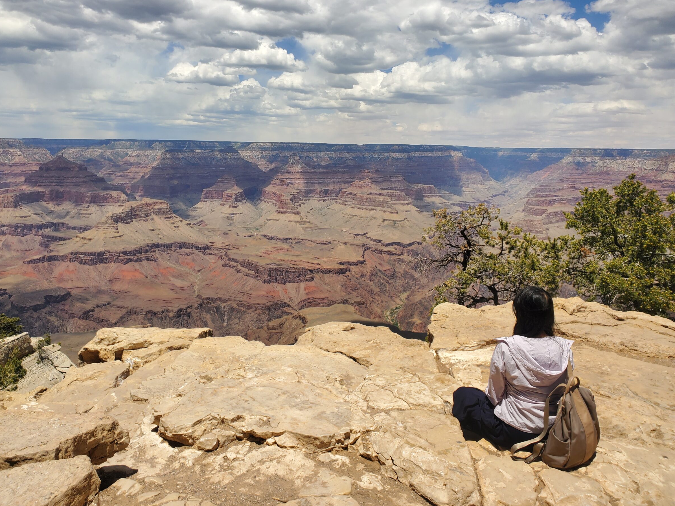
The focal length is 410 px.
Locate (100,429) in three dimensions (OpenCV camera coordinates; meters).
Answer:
(-3.32, 2.48, 5.86)

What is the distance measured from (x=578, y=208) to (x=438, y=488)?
21702 mm

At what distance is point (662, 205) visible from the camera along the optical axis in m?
20.4

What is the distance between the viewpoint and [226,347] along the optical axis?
11.8 m

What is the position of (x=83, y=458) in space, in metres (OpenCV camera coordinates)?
(-2.99, 2.43, 4.93)

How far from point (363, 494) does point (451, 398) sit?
3.02 metres

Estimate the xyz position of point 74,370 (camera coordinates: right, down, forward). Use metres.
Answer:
(-7.24, 3.23, 11.47)

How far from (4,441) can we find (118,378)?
6.00 m

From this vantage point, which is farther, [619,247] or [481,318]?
[619,247]

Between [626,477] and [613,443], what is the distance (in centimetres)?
86

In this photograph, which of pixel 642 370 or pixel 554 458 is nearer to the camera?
pixel 554 458

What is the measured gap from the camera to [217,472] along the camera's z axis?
18.7ft

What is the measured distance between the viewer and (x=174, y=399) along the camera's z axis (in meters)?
7.65

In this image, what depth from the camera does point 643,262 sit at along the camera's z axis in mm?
20021

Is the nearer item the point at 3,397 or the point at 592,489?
the point at 592,489

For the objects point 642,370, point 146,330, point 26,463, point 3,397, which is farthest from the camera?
point 146,330

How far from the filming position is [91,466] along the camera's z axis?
4.83 meters

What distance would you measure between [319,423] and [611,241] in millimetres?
22264

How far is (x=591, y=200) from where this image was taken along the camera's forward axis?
72.9ft

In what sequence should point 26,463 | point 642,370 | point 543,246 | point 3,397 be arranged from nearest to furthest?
1. point 26,463
2. point 642,370
3. point 3,397
4. point 543,246

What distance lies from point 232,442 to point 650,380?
8265mm

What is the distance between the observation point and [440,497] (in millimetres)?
4942

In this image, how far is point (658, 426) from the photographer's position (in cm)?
638
